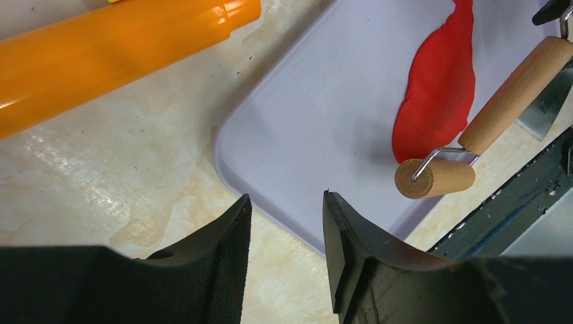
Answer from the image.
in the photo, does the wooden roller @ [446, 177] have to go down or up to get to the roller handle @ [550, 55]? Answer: up
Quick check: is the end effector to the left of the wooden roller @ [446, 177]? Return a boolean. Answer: true
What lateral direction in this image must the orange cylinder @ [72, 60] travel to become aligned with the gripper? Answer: right
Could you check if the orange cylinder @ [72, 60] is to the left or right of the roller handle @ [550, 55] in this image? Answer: left
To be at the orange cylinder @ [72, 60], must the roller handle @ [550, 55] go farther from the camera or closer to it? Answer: closer
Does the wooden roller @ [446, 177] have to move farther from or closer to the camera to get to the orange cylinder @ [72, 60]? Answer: closer
